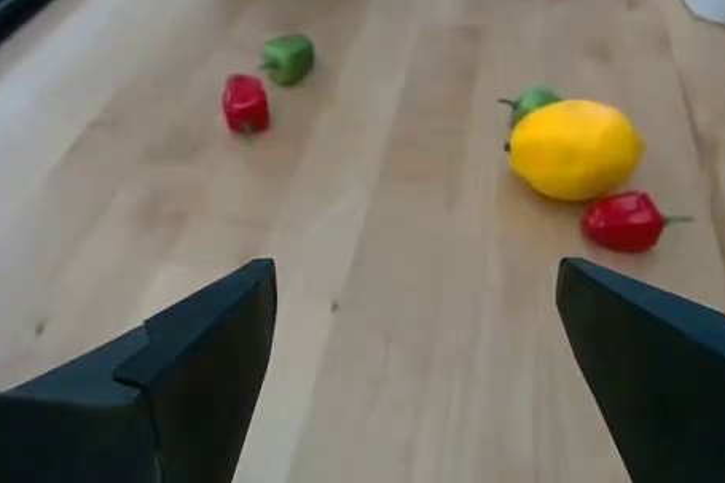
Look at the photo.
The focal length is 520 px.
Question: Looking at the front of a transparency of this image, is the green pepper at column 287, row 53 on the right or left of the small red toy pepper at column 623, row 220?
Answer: left

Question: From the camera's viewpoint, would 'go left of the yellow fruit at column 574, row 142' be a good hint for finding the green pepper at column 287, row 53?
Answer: yes

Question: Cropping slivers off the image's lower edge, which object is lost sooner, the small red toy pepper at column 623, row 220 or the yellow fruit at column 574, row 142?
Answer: the small red toy pepper

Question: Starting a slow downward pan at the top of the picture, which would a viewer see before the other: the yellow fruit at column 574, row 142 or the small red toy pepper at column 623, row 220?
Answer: the yellow fruit

